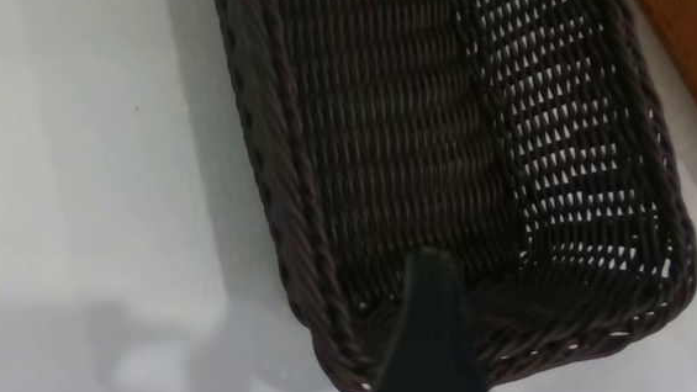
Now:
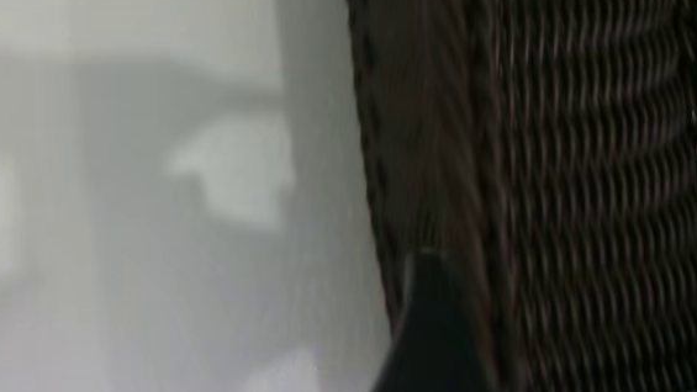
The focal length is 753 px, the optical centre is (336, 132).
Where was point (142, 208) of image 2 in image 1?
[95, 151]
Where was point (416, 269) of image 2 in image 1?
on the gripper
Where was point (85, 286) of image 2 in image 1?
[56, 204]
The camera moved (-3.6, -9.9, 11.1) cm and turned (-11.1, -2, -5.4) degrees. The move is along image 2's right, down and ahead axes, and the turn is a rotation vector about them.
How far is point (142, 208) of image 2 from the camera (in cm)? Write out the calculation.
In image 1: (95, 151)
Lens distortion: small
Corrected for the turn = (95, 151) rotated by (11.1, 2, 5.4) degrees = (126, -17)
Disparity in y = -17 - 208 = -225 px
Pixels from centre = -17 - 132 = -149 px
Depth = (focal length * move down - pixels from centre * move ahead) / disparity = (753 * (-9.9) - (-149) * 11.1) / (-225) = (-7454.7 - (-1653.9)) / (-225) = -5800.8 / (-225) = 25.8 cm
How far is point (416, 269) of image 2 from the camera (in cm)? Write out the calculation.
In image 1: it moves with the camera, so can't triangulate
Estimated depth: about 11.7 cm
